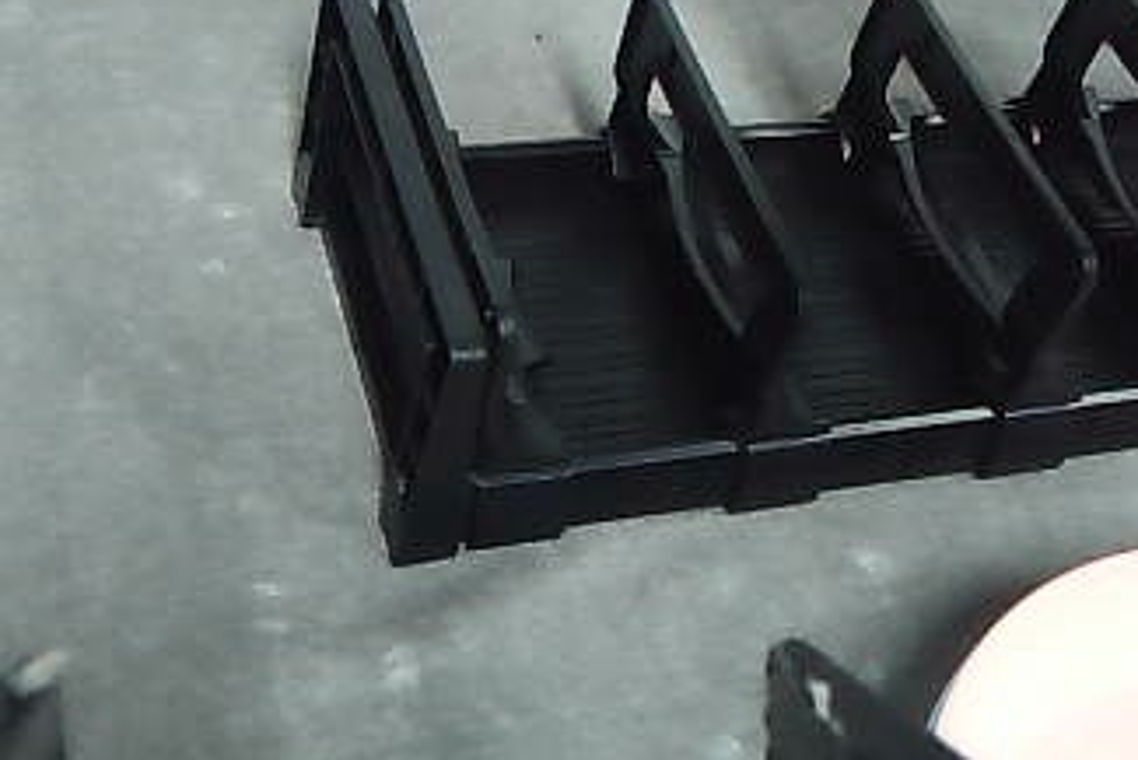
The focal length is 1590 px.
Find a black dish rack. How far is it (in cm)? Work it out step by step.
Position in the image: (684, 306)
Opposite edges: (875, 1), (944, 472)
Size in pixels = √((944 - 875)² + (472 - 1)²) = 476 px
Real size ≈ 12.6 cm
Depth = focal length · real size / size in pixels = 1590 · 12.6 / 476 = 42.1 cm
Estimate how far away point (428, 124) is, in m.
0.35
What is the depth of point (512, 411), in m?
0.37
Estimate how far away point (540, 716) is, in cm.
35.0
